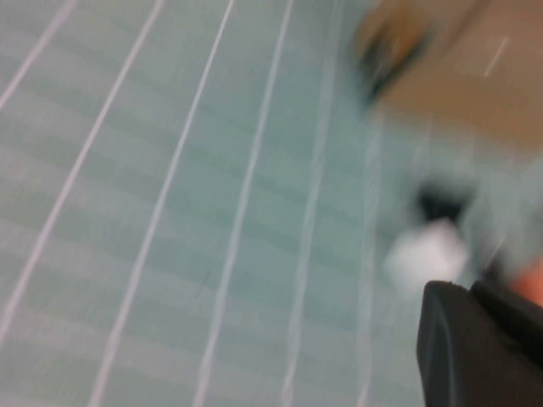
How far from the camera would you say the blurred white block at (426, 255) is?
Around 34.6 centimeters.
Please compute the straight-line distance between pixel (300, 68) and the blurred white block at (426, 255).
Around 19.0 centimeters.
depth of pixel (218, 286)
Around 29.3 centimeters.
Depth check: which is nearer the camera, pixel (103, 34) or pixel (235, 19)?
Pixel (103, 34).
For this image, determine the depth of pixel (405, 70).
Around 39.1 centimeters.
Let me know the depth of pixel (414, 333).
Around 34.7 centimeters.
